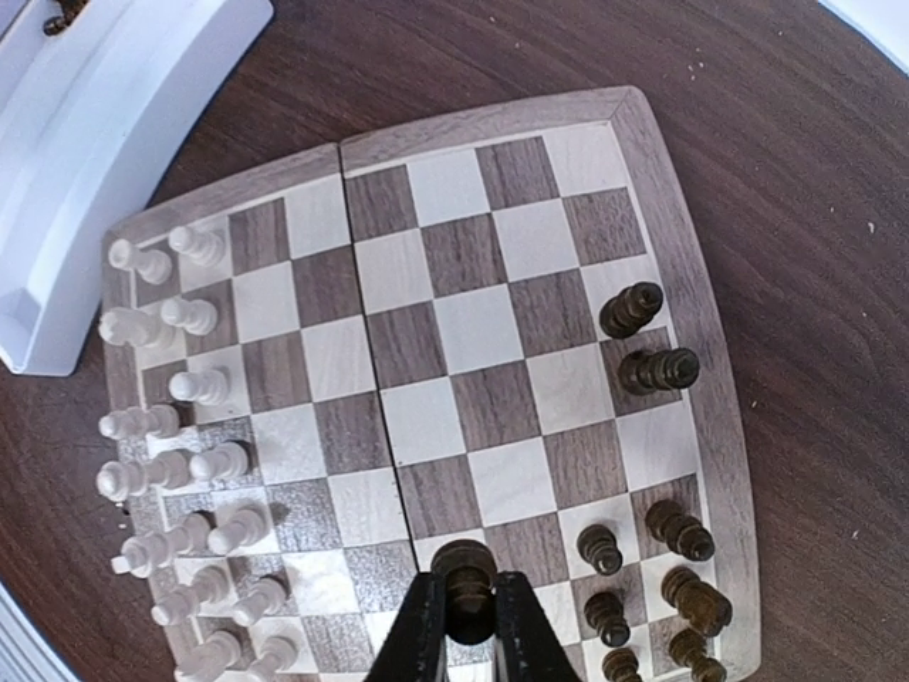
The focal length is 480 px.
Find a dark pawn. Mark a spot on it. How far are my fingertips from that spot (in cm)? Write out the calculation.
Where the fingertips would meet: at (469, 595), depth ≈ 9.2 cm
Dark pawn: at (635, 306), depth ≈ 14.7 cm
Ahead = object depth - fingertip depth = 14.7 - 9.2 = 5.5 cm
Right of the fingertips ≈ 5.4 cm
Down from the fingertips ≈ -6.4 cm
Straight-line distance = √(ahead² + right² + down²) = √(5.5² + 5.4² + (-6.4)²) = 10.0 cm
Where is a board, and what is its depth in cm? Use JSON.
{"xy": [415, 280], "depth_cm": 19.1}
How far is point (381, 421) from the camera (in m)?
0.185
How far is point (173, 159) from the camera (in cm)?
23.5
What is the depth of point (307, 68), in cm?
23.5
